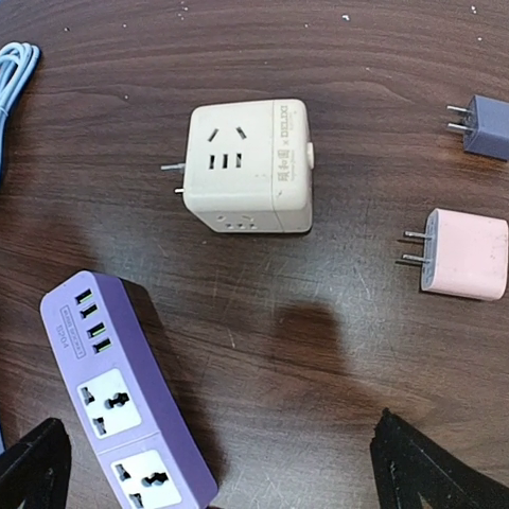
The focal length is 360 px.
Question: If the camera image were accidentally flipped horizontally twice, which side of the gripper would the grey adapter near (492,127) be on, right or left?
Answer: right

Question: For the longest reach from an image edge to the pale pink adapter near (463,260), should the arm enter from the right or left edge?
Answer: left

Question: In a selfie-style mirrored version of this photo, is the pale pink adapter near (463,260) on the right side?
Answer: no

